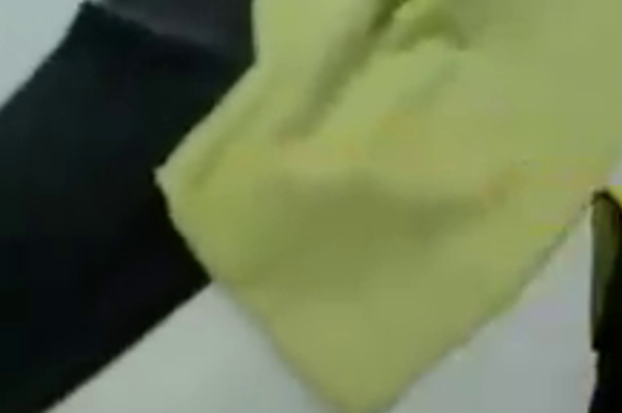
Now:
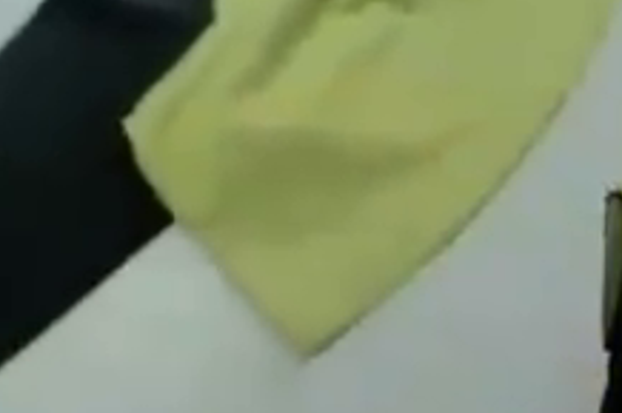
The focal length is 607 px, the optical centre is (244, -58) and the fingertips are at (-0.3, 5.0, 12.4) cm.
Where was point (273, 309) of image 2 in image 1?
[317, 375]
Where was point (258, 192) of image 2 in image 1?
[302, 246]
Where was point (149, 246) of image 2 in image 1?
[188, 305]
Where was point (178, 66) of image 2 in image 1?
[216, 111]
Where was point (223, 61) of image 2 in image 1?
[266, 103]
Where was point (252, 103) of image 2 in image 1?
[297, 150]
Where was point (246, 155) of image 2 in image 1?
[290, 206]
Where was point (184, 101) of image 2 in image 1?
[222, 148]
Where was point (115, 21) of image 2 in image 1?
[144, 55]
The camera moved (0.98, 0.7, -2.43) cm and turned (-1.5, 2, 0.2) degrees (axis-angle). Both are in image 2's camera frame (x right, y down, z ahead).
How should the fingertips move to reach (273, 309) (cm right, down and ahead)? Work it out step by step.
Same point in image 1: (317, 375)
Lens distortion: too large to triangulate
Estimated depth ≈ 20.5 cm
Right of the camera ≈ 1.1 cm
Down from the camera ≈ 14.3 cm
From the fingertips = (right, down, depth) - fingertips = (1.1, 14.3, 20.5) - (-0.3, 5.0, 12.4) = (1.4, 9.3, 8.1) cm
Would closing now pinch that exact spot? no
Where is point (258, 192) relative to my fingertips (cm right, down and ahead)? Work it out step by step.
Same point in image 1: (302, 246)
Lens distortion: too large to triangulate
Estimated depth ≈ 23.6 cm
Right of the camera ≈ 0.6 cm
Down from the camera ≈ 10.4 cm
From the fingertips = (right, down, depth) - fingertips = (0.6, 10.4, 23.6) - (-0.3, 5.0, 12.4) = (0.9, 5.4, 11.2) cm
Would closing now pinch that exact spot? no
